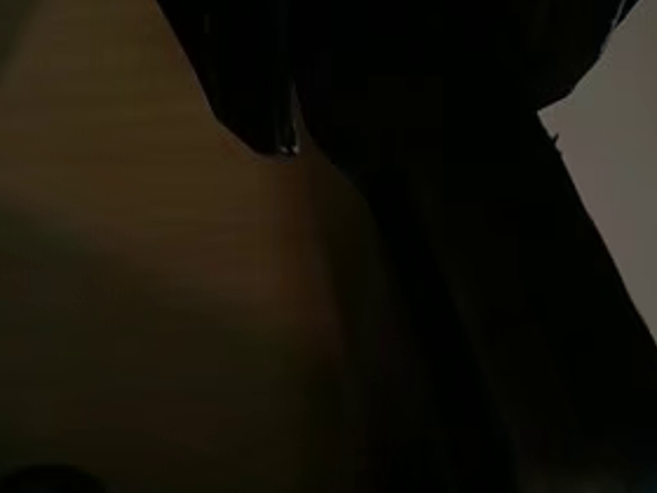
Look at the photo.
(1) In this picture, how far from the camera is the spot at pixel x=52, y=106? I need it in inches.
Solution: 32.2 in
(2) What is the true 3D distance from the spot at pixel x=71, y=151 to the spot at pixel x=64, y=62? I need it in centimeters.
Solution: 8.9 cm
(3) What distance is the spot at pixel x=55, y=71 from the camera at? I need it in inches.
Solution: 31.5 in
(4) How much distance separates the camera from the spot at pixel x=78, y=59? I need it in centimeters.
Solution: 79.5 cm
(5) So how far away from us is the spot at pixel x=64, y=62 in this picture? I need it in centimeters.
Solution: 79.6 cm
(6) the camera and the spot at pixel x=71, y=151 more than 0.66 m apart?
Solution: Yes
